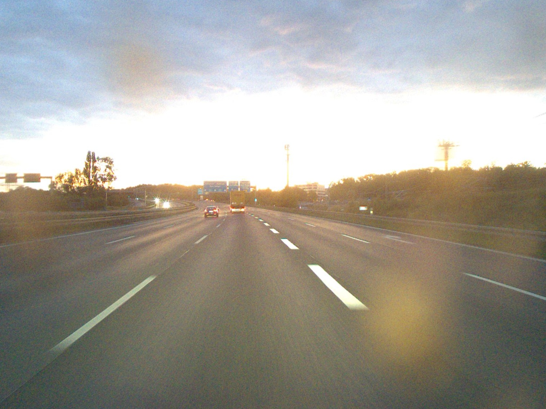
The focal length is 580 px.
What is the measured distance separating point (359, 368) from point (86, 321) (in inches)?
156

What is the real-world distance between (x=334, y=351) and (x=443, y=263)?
1052 cm

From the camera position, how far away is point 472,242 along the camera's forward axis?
943 inches

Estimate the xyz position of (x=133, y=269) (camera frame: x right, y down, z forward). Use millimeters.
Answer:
(-3497, 1544, 14432)

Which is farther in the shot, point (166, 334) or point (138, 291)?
point (138, 291)

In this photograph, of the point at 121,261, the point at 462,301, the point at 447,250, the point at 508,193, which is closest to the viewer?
the point at 462,301

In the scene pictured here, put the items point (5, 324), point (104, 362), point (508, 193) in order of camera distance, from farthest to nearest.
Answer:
point (508, 193) → point (5, 324) → point (104, 362)

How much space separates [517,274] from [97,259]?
1145 cm

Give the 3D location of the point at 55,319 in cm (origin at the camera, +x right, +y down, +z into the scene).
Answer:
(-298, 151, 789)

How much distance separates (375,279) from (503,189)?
26.9 metres

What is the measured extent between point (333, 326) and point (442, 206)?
3445 centimetres

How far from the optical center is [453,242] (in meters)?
24.9

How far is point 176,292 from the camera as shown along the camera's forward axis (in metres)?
10.4

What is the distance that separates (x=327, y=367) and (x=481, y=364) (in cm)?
155

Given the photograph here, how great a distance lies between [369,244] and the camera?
23.4 m

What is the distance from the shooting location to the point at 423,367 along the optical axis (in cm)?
561

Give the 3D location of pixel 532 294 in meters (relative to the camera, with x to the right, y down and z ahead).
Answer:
(4.66, 1.53, 10.54)

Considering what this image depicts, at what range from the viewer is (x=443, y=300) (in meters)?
9.77

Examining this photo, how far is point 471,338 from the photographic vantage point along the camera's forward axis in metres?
7.00

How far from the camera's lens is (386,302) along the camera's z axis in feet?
31.1

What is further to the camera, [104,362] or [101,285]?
[101,285]

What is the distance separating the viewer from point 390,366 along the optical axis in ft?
18.8
